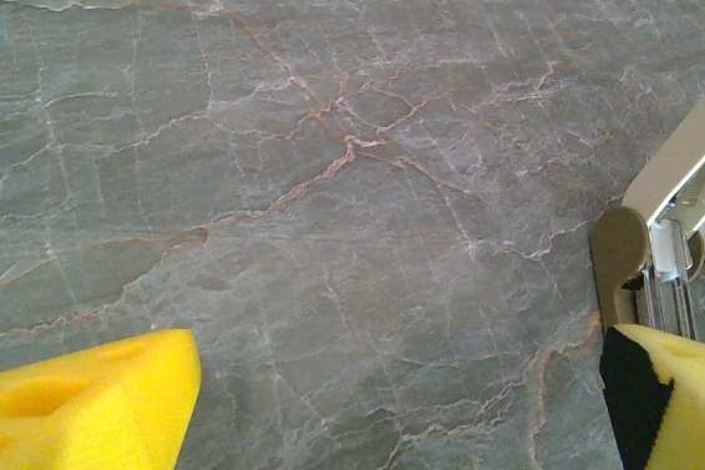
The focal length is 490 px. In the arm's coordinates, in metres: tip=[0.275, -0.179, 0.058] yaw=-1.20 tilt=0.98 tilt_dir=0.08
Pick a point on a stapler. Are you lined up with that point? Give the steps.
Stapler: pixel (649, 246)
Spot straight below the gripper: (331, 373)
Gap right in the image: about 0.099 m
Gap up in the image: about 0.040 m
Image right, in the arm's axes = (cos(yaw), sin(yaw)) = (cos(-1.20), sin(-1.20)) = (0.362, -0.932)
Image up, in the arm's axes = (-sin(yaw), cos(yaw)) = (0.932, 0.362)
Move = gap right * image right + gap up * image up = 0.099 * (0.362, -0.932) + 0.040 * (0.932, 0.362) = (0.073, -0.078) m
New position = tip + move = (0.275, -0.179) + (0.073, -0.078) = (0.348, -0.257) m
Distance to move = sqrt(0.073^2 + (-0.078)^2) = 0.107 m
Lined up (within 0.02 m)? 0.107 >= 0.02, so no
